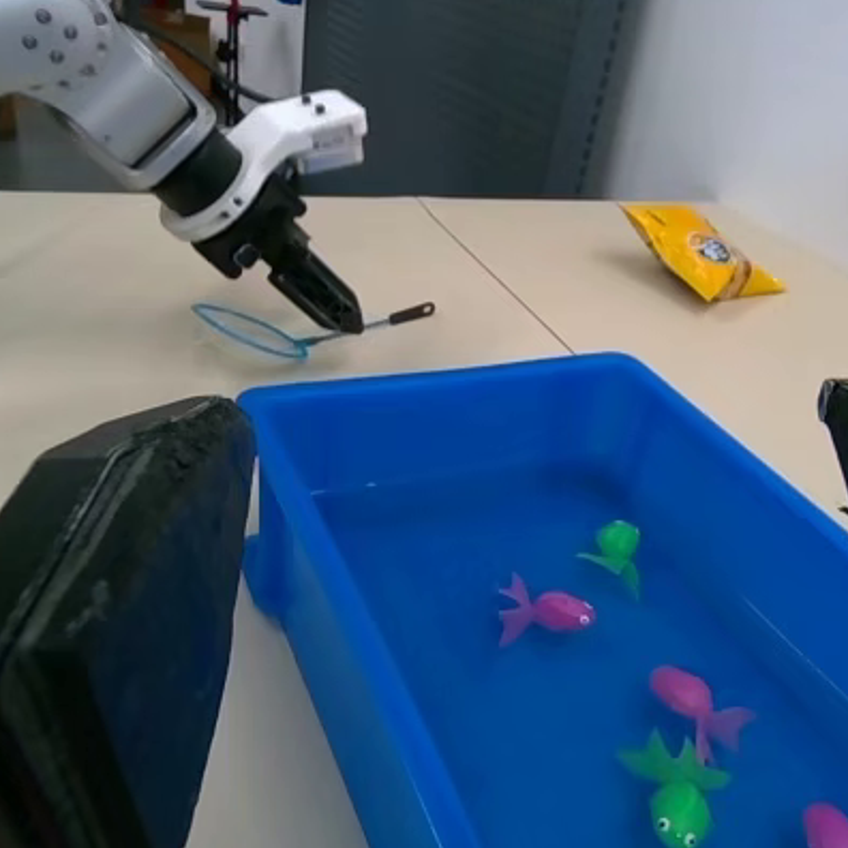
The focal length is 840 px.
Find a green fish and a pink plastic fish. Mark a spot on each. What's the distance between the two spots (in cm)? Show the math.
Green fish: at (682, 819), depth ≈ 25.3 cm
Pink plastic fish: at (557, 611), depth ≈ 32.6 cm
Offset in the image plane ≈ 5.4 cm
Depth offset = 32.6 - 25.3 = 7.3 cm
Total distance = √(offset in the image plane² + depth offset²) = √(5.4² + 7.3²) = 9.1 cm
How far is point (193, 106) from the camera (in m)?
0.406
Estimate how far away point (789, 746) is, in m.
0.288
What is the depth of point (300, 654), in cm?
28.6
